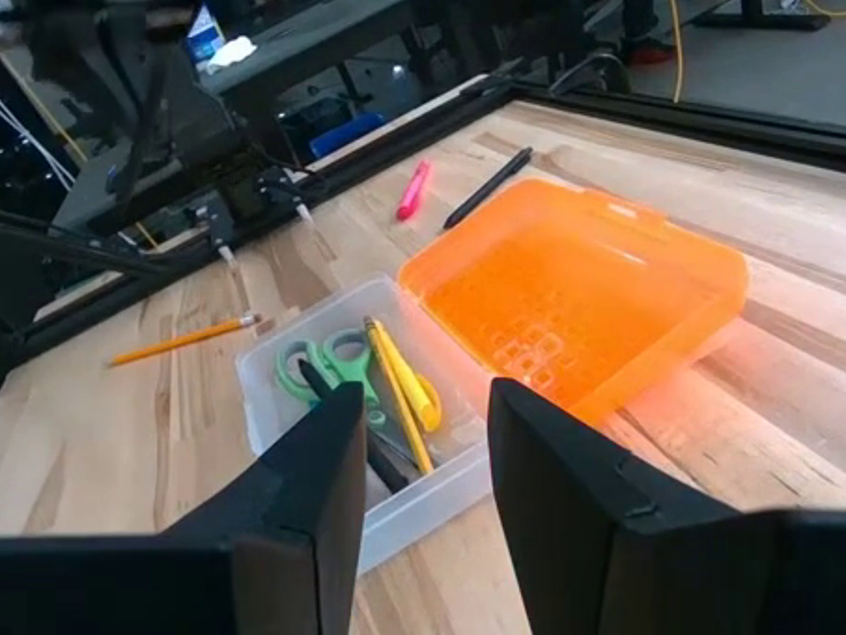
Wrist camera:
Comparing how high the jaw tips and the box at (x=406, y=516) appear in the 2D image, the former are higher.
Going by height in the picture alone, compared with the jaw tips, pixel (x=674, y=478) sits lower.
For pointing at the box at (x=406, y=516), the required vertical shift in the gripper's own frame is down.
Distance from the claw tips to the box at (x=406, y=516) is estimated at 18.8 centimetres.
